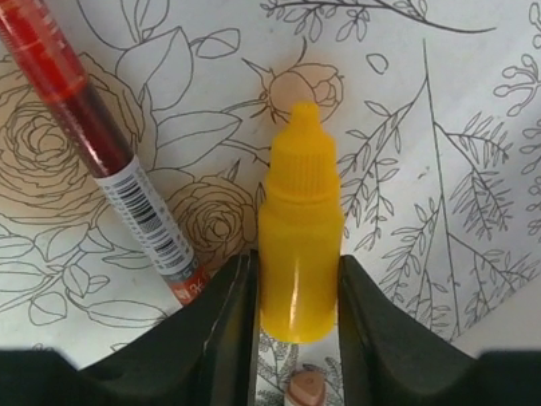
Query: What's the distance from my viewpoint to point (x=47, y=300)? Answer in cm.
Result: 13.8 cm.
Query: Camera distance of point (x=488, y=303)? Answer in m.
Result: 0.202 m.
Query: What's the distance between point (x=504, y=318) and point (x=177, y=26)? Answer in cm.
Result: 15.4 cm.
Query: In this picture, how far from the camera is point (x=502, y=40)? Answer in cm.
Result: 14.9 cm.
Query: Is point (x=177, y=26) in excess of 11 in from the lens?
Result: No.
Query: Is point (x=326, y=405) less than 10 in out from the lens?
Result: Yes.
